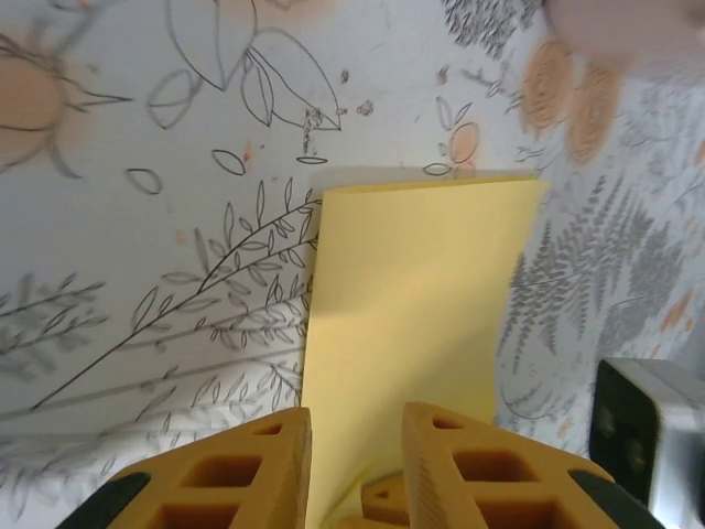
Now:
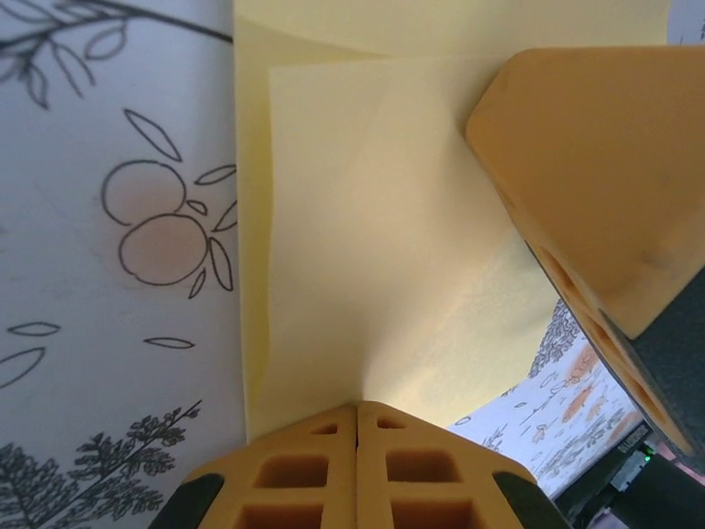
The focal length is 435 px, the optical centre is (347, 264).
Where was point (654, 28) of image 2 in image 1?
[483, 387]
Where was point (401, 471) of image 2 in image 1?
on the gripper
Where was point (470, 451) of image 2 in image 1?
on the gripper
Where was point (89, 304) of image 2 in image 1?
out of view
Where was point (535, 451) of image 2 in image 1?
out of view
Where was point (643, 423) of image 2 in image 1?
out of view
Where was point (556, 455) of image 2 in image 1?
out of view
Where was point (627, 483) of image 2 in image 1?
out of view
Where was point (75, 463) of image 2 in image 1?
out of view
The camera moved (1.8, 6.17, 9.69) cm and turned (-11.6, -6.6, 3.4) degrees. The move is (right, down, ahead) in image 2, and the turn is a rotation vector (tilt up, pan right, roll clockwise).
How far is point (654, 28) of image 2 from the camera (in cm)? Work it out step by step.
In image 1: (483, 387)
Lens distortion: small
With the camera's turn undone = (483, 387) rotated by (11.6, 6.6, -3.4) degrees = (539, 289)
Shift in y = 289 - 28 = 261 px
Pixels from centre = 289 - 264 = 25 px
Depth = (focal length · move down - pixels from centre · move ahead) / shift = (435 · 6.17 - 25 · 9.69) / 261 = (2683.95 - 242.25) / 261 = 2441.7 / 261 = 9.4 cm
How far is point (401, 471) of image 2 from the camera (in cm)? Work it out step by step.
In image 1: it moves with the camera, so can't triangulate
Depth by eye ≈ 7.2 cm
